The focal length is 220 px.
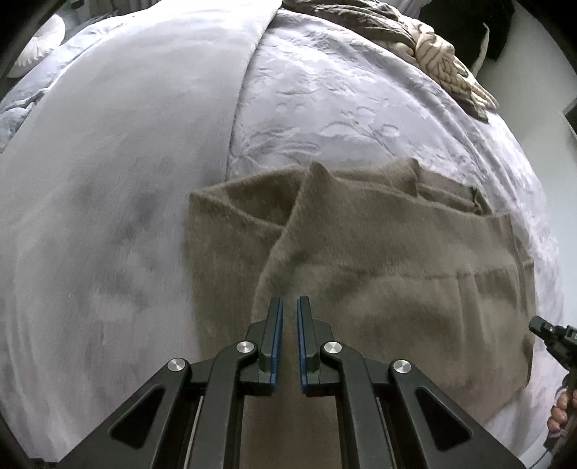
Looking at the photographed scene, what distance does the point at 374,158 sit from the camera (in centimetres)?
20.2

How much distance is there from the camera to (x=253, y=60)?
0.775 feet

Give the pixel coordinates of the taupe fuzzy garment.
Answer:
(379, 260)

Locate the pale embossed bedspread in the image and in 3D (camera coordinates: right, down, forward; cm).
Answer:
(325,101), at (4.2, -16.8, 22.0)

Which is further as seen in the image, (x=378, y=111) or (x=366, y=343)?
(x=378, y=111)

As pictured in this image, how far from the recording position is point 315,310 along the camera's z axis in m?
0.15

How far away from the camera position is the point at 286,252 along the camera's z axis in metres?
0.15

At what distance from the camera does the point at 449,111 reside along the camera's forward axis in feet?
0.79

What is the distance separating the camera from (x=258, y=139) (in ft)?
0.61

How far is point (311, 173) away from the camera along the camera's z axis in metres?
0.17

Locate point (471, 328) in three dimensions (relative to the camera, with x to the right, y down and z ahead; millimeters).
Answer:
(181, 83, 154)

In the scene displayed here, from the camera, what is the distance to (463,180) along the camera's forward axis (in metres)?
0.22

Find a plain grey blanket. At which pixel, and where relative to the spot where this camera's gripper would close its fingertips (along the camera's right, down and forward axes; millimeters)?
(108, 162), offset (-150, -103, 0)

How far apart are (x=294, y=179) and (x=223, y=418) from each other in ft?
0.55

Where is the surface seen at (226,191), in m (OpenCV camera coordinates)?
(-0.047, -0.040, 0.161)

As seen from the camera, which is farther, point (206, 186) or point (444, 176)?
point (444, 176)

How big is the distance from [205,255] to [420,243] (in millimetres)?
176

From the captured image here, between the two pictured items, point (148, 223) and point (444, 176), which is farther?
point (444, 176)

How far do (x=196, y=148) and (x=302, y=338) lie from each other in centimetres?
16.4

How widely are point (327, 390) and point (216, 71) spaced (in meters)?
0.30
